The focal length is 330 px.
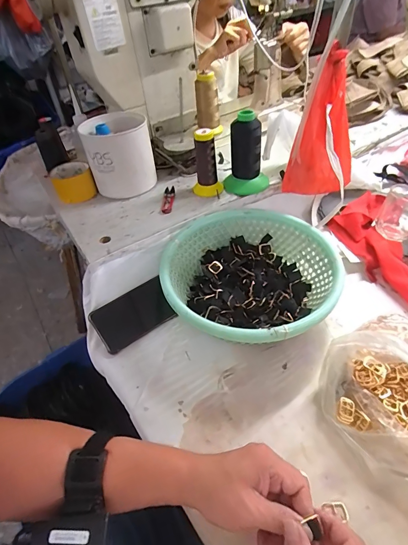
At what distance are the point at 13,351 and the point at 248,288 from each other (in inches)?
52.94

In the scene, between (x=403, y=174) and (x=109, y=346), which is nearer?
(x=109, y=346)

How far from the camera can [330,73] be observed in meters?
0.493

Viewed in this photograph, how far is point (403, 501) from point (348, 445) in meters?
0.067

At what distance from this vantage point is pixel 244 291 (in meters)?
0.505

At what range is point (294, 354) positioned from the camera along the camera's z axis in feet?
1.588

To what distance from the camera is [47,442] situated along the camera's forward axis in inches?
12.91

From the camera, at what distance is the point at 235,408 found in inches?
17.11

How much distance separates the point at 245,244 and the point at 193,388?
0.855ft

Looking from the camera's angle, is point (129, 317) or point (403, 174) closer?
point (129, 317)

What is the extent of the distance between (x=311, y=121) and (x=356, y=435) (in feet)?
1.481

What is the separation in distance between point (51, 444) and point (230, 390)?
225 mm

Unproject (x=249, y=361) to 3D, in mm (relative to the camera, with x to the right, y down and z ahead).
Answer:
(65, 128, 480)

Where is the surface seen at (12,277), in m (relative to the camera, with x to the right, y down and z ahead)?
(-0.942, 0.024, 1.643)

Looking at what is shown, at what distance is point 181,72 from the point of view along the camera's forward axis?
0.721 meters

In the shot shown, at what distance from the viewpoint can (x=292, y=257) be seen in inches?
23.13

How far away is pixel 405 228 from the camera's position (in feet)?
2.009

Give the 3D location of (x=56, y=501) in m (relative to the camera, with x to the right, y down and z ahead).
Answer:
(-0.138, 0.214, 0.313)

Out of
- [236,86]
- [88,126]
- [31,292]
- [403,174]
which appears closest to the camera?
[88,126]

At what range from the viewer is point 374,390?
16.34 inches

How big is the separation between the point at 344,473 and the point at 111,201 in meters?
0.581

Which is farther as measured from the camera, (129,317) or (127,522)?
(129,317)

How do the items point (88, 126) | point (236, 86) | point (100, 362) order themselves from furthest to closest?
point (236, 86) → point (88, 126) → point (100, 362)
